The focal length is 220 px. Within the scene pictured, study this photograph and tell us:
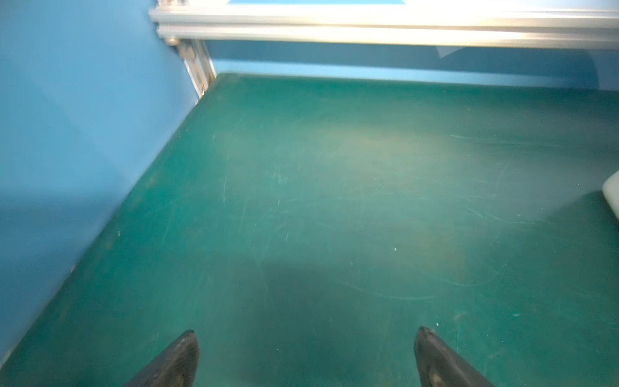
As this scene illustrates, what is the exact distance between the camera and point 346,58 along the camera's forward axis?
340 mm

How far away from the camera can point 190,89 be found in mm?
373

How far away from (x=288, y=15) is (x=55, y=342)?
388 millimetres

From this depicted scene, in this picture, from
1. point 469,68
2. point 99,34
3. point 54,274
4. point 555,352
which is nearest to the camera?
point 555,352

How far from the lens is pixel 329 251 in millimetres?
193

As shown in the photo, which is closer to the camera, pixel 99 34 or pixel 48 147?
pixel 48 147

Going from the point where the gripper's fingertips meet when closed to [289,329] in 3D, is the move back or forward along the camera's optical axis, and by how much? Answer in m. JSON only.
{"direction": "forward", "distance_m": 0.070}

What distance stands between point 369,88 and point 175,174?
0.296m

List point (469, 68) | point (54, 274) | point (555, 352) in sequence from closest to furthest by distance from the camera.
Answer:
point (555, 352)
point (54, 274)
point (469, 68)

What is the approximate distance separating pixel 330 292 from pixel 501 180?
0.212 metres

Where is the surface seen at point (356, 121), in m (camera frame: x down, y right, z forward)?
(-0.112, 0.069, 0.290)

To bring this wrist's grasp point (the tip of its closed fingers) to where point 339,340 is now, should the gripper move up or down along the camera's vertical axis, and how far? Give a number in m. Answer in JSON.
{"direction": "down", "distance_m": 0.036}

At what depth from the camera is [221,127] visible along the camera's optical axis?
29.9 cm

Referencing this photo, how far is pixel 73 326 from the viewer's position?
0.175 m

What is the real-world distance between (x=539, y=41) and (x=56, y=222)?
0.560 metres

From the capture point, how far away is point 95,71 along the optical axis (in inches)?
9.79

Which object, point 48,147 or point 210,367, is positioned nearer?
point 210,367

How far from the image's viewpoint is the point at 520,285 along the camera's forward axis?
17.2 centimetres

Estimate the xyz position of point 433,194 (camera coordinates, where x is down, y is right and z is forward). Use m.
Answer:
(-0.016, 0.130, 0.220)

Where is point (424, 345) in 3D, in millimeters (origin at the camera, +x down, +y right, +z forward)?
(49, 47, 85)

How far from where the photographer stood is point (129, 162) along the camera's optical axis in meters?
0.287

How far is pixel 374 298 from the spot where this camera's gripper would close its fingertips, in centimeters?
9.6

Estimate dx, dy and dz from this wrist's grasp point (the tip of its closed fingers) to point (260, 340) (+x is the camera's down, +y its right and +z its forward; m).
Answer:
(0.039, -0.033, 0.069)

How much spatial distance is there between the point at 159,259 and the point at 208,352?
9.5cm

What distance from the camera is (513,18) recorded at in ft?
0.812

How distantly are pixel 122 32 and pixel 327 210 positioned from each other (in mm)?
332
